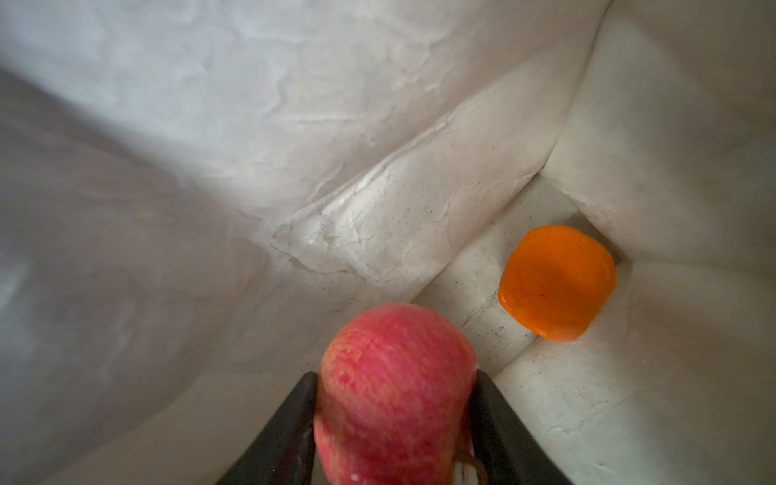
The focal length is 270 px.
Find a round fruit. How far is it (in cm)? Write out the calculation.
Position in the image: (558, 281)
Endpoints: (525, 327), (588, 236)
Size in pixels = √((588 - 525)² + (327 - 236)²) = 111 px
True size ≈ 6.6 cm
Distance from the camera = focal length · true size / size in pixels = 270 · 6.6 / 111 = 16.1 cm
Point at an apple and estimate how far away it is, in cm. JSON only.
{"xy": [394, 390], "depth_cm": 7.6}
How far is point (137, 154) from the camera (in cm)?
6.6
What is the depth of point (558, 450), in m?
0.16
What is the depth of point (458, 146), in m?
0.15
